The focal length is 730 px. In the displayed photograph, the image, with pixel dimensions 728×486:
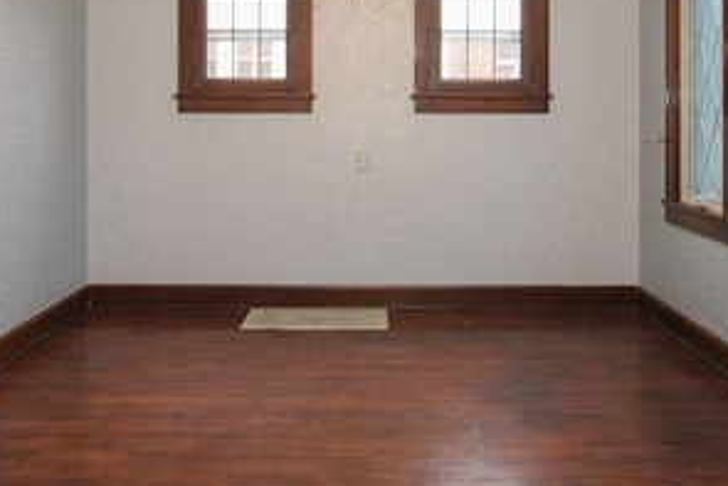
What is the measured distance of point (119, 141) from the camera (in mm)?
4578

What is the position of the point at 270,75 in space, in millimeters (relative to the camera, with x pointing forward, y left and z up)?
(4525, 592, 1071)

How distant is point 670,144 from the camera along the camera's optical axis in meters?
4.07

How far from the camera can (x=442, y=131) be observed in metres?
4.55

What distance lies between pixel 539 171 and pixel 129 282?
2677 millimetres

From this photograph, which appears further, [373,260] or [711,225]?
[373,260]

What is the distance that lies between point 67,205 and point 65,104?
1.95 feet

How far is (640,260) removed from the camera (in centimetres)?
464

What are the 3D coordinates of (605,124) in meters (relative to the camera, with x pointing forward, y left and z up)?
(4.55, -1.52, 0.76)

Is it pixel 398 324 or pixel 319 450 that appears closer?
pixel 319 450

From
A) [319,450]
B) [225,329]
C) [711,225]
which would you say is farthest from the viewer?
[225,329]

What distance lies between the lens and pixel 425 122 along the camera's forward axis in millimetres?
4536

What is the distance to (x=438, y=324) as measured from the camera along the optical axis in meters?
4.36

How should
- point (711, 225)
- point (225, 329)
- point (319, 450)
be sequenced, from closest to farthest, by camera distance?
point (319, 450), point (711, 225), point (225, 329)

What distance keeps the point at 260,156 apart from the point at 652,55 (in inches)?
97.2

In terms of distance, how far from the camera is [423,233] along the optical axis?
4.66 metres

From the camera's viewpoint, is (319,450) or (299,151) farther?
(299,151)

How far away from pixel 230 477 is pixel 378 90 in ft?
8.70

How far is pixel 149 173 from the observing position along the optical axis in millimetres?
4608

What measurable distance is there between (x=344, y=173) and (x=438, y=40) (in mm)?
1027

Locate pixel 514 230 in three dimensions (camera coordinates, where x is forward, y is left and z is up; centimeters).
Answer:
(464, -95, 10)

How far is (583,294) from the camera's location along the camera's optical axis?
15.4 feet

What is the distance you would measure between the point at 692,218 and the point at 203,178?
284 cm
